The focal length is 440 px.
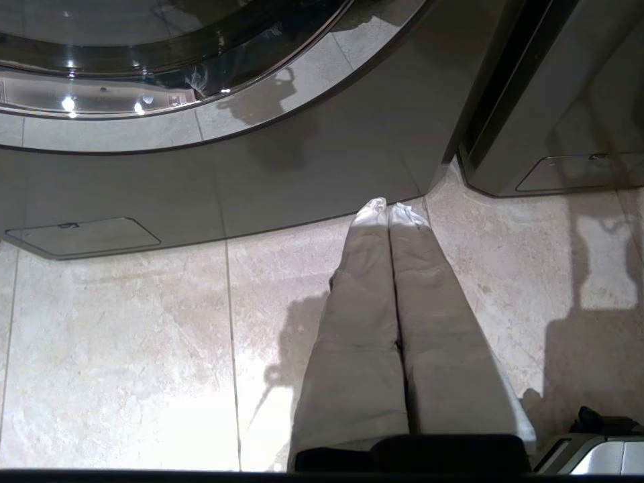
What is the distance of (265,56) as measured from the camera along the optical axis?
0.37 metres

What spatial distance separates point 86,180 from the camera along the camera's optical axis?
1.631ft

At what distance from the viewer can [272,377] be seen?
672 millimetres

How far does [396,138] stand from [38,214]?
451mm

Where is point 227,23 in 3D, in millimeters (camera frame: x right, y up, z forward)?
(-74, 172, 353)

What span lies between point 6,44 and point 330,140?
11.66 inches

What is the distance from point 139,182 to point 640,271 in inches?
30.17

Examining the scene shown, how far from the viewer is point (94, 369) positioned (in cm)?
69.3

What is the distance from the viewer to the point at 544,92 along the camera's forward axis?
489 mm

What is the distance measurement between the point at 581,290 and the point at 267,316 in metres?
0.51

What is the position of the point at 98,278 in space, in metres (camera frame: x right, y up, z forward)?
(-0.365, -0.060, 0.737)

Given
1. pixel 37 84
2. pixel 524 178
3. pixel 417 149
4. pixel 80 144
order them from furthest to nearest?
1. pixel 524 178
2. pixel 417 149
3. pixel 80 144
4. pixel 37 84

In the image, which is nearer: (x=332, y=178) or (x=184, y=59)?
(x=184, y=59)

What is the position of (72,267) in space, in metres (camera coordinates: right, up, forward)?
(-0.410, -0.043, 0.744)

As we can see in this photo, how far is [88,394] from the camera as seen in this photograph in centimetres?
68.2

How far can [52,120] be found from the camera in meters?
0.38

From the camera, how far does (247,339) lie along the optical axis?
2.273 ft

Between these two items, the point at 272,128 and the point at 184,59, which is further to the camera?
the point at 272,128

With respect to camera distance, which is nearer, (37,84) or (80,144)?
(37,84)

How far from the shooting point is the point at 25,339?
28.19 inches

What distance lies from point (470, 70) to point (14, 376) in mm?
778

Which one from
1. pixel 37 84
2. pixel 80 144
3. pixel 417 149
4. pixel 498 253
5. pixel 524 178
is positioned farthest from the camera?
pixel 498 253

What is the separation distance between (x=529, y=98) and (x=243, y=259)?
480 millimetres
